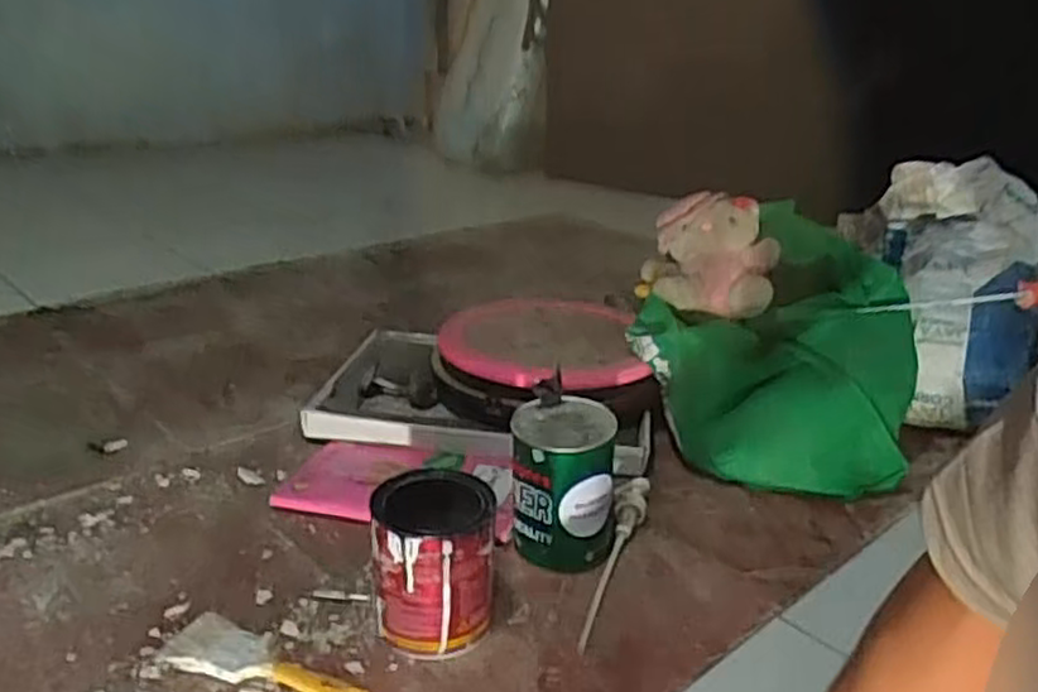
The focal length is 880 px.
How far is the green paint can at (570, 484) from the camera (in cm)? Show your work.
Endpoints: (565, 395), (565, 573)
True size: about 17.4 cm
Size in the image = 573 - 395 = 178 px
Distance from the camera = focal length * true size / size in the image = 880 * 17.4 / 178 = 86.0 cm
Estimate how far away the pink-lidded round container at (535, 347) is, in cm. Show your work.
Endpoints: (432, 366), (652, 369)
True size: about 27.8 cm
Size in the image = sqrt((652 - 432)^2 + (369 - 366)^2) = 220 px
Distance from the camera = focal length * true size / size in the image = 880 * 27.8 / 220 = 111.2 cm
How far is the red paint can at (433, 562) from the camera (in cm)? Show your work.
Endpoints: (433, 467), (433, 658)
True size: about 16.6 cm
Size in the image = 658 - 467 = 191 px
Distance from the camera = focal length * true size / size in the image = 880 * 16.6 / 191 = 76.5 cm
